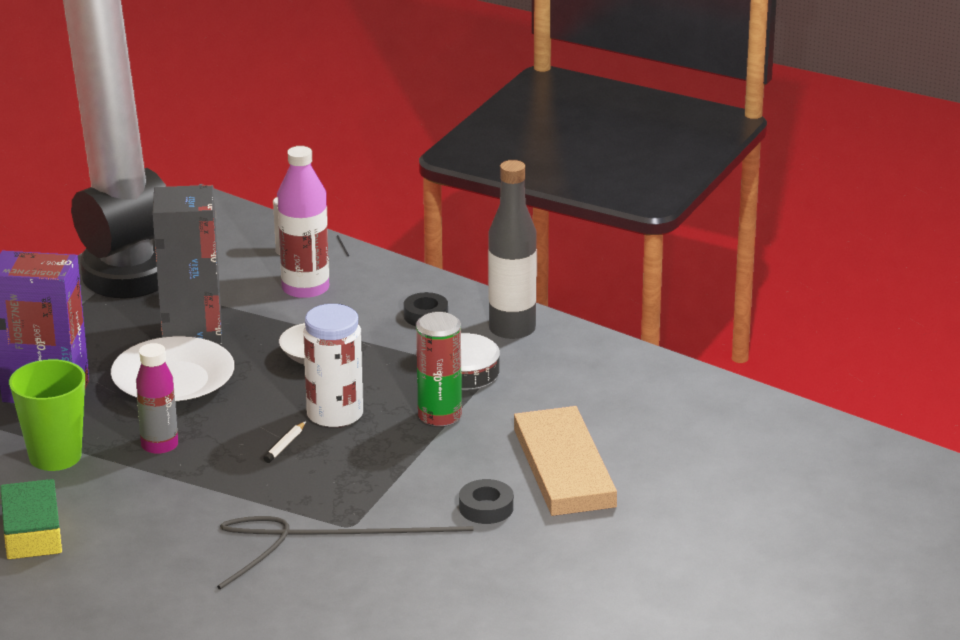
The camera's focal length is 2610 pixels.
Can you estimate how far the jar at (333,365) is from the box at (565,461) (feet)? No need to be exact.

Approximately 1 foot.

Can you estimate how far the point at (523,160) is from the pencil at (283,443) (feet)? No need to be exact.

Approximately 4 feet.

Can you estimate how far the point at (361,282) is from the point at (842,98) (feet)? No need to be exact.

Approximately 7 feet.

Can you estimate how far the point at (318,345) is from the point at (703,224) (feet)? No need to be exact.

Approximately 6 feet.

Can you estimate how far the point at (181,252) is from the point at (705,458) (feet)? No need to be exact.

Approximately 2 feet.

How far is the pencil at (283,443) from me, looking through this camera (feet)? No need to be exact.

Approximately 10 feet.

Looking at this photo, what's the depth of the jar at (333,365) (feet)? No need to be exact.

Approximately 10 feet.

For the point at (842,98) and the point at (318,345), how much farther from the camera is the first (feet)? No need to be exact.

Approximately 7 feet.

